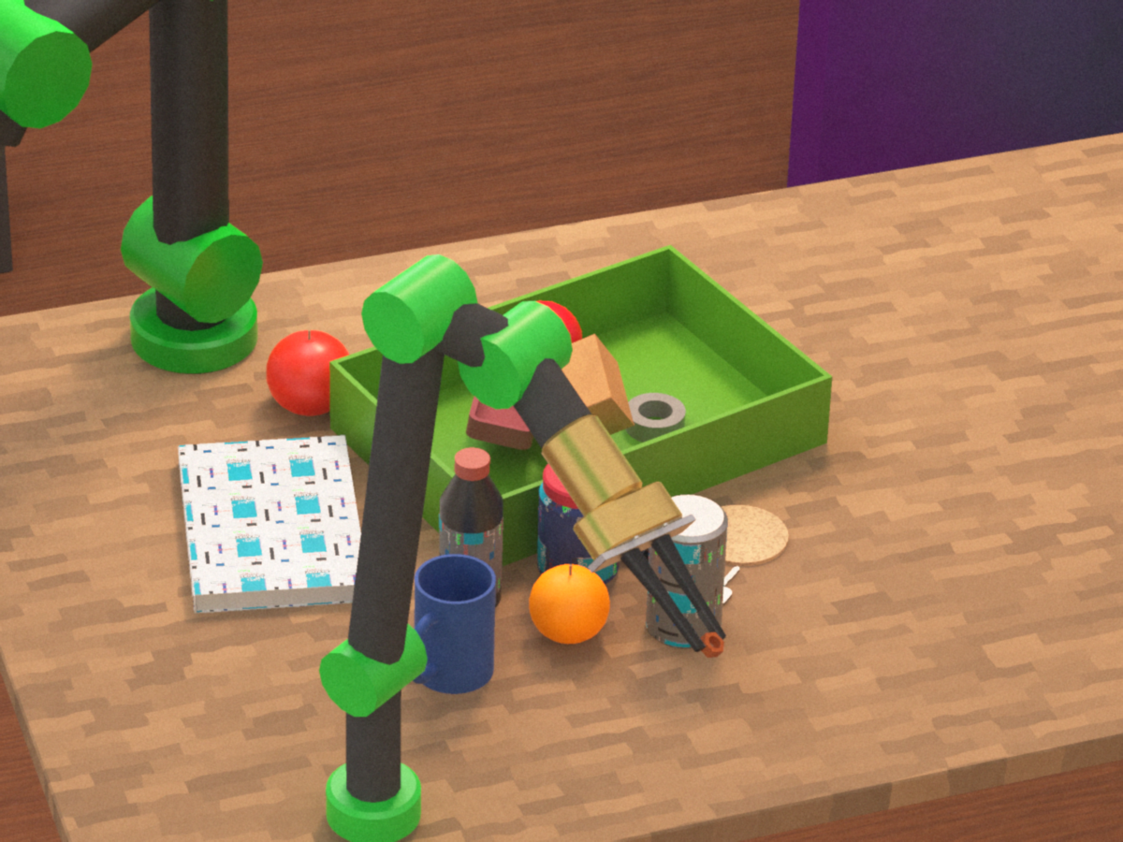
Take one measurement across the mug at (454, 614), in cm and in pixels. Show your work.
Real size: about 11.8 cm
Edge pixels: (453, 693), (455, 554)
Size in the image = sqrt((455 - 453)^2 + (693 - 554)^2) = 139 px
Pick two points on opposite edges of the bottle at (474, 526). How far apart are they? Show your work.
Real size: about 5.3 cm
Edge pixels: (440, 526), (502, 527)
Size in the image = sqrt((502 - 440)^2 + (527 - 526)^2) = 62 px
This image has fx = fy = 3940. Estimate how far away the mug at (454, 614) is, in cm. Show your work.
Depth = focal length * real size / size in the image = 3940 * 11.8 / 139 = 334.5 cm
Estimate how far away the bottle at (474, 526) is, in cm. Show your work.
Depth = focal length * real size / size in the image = 3940 * 5.3 / 62 = 336.8 cm
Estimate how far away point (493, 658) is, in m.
3.353
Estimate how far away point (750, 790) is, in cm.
324.7
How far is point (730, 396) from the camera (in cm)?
370.2
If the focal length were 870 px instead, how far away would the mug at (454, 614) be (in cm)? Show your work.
Depth = focal length * real size / size in the image = 870 * 11.8 / 139 = 73.9 cm
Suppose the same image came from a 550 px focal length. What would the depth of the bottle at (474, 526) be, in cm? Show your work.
Depth = focal length * real size / size in the image = 550 * 5.3 / 62 = 47.0 cm
